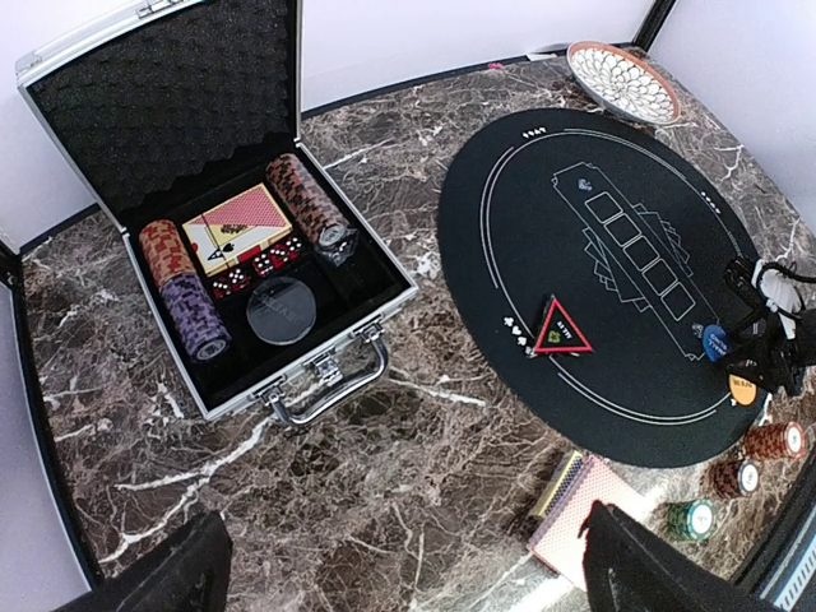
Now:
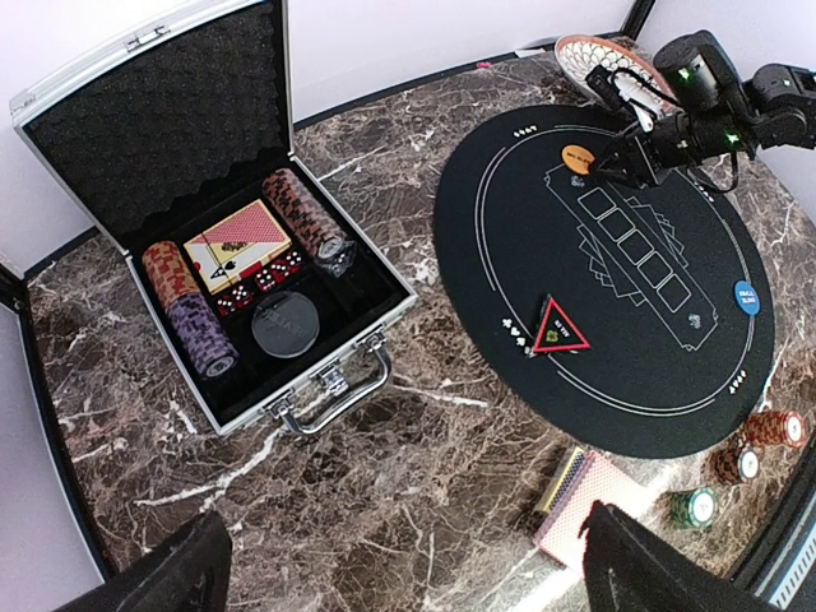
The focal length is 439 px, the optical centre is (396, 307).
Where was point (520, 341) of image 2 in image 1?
[521, 340]
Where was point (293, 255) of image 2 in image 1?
[293, 241]
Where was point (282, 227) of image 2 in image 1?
[283, 212]
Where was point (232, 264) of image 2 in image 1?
[230, 247]
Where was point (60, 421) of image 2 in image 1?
[45, 398]
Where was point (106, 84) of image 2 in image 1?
[114, 52]
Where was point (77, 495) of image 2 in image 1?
[57, 476]
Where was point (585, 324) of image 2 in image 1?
[588, 327]
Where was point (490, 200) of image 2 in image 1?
[496, 198]
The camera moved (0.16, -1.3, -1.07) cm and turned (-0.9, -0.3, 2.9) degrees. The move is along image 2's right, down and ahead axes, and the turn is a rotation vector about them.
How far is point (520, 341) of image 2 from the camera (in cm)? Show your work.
Same point in image 1: (521, 340)
Lens distortion: small
Without the rotation = (521, 340) rotated by (0.9, 0.3, -2.9) degrees = (525, 327)
Disparity in y = 327 - 341 = -14 px
Pixels from centre = 327 - 307 = 20 px
Depth = (focal length * move down - pixels from centre * move ahead) / disparity = (439 * (-1.3) - 20 * (-1.07)) / (-14) = (-570.7 - (-21.4)) / (-14) = -549.3 / (-14) = 39.2 cm
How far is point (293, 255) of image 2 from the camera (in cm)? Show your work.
Same point in image 1: (293, 241)
Lens distortion: small
Without the rotation = (293, 241) rotated by (0.9, 0.3, -2.9) degrees = (292, 239)
Disparity in y = 239 - 255 = -16 px
Pixels from centre = 239 - 307 = -68 px
Depth = (focal length * move down - pixels from centre * move ahead) / disparity = (439 * (-1.3) - (-68) * (-1.07)) / (-16) = (-570.7 - 72.76) / (-16) = -643.46 / (-16) = 40.2 cm
